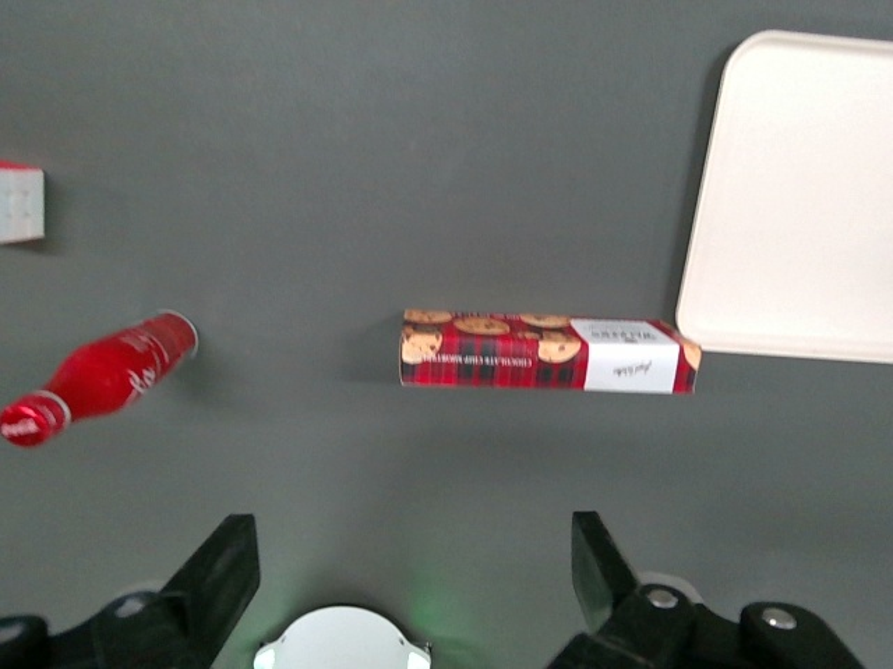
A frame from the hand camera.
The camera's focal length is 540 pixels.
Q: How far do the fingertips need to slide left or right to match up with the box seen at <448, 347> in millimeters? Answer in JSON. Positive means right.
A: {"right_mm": 12}
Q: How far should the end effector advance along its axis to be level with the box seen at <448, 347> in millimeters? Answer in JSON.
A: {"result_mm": 245}
